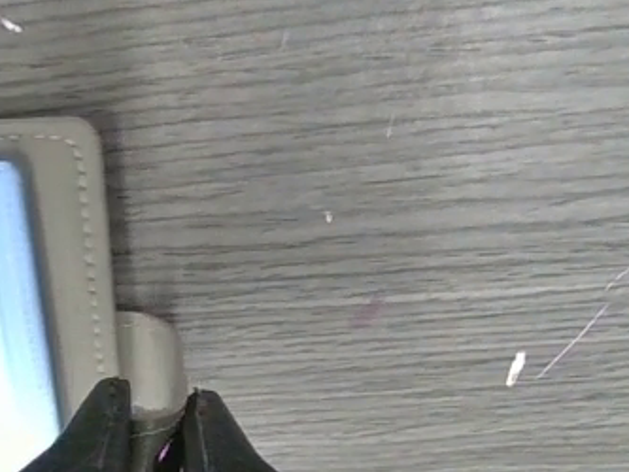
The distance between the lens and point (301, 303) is 167 mm.
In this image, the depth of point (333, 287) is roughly 167 mm.
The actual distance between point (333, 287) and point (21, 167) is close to 65 mm.
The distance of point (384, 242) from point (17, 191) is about 71 mm.
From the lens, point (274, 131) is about 152 mm away.
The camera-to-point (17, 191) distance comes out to 146 mm.
